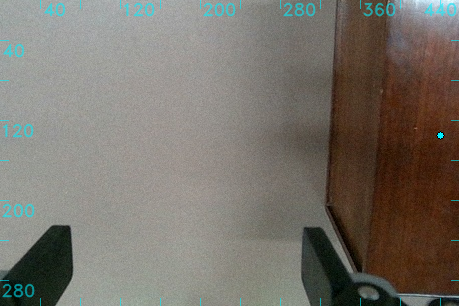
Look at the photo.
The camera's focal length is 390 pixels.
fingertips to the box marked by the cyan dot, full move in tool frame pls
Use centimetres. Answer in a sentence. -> Shift 24.2 centimetres right, 0.6 centimetres up and 23.2 centimetres forward.
